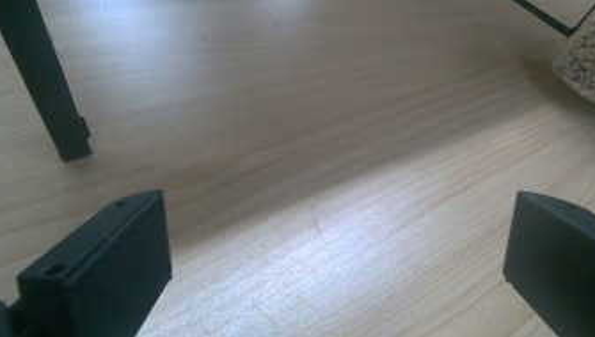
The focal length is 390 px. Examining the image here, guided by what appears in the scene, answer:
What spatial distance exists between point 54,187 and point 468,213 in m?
0.185

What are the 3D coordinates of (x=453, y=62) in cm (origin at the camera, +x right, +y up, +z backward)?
(11.3, 7.6, -28.0)

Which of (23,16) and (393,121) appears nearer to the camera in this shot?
(23,16)

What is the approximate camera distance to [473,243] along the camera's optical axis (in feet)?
0.566

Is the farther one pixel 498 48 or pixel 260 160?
pixel 498 48

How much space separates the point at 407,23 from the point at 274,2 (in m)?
0.106

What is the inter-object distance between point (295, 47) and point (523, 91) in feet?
0.533

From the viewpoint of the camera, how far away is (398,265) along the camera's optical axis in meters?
0.159

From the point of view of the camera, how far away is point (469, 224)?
7.09 inches

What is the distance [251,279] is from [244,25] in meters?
0.185

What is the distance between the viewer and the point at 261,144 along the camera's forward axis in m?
0.193

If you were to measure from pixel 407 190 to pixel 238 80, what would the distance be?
0.370ft

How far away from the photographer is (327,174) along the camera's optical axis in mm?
187

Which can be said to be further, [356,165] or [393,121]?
[393,121]

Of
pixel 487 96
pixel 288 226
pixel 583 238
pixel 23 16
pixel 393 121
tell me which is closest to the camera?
pixel 583 238

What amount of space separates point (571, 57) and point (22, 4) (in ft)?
1.018

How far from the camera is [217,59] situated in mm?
235

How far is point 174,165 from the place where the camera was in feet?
0.575

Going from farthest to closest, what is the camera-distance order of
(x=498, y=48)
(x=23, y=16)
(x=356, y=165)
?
(x=498, y=48) > (x=356, y=165) > (x=23, y=16)

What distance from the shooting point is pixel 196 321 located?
13.1 centimetres

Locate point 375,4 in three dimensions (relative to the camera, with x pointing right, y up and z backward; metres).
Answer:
(0.065, 0.136, -0.322)

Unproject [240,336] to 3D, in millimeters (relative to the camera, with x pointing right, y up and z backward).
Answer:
(-19, -58, -130)

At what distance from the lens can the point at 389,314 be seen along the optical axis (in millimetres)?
144
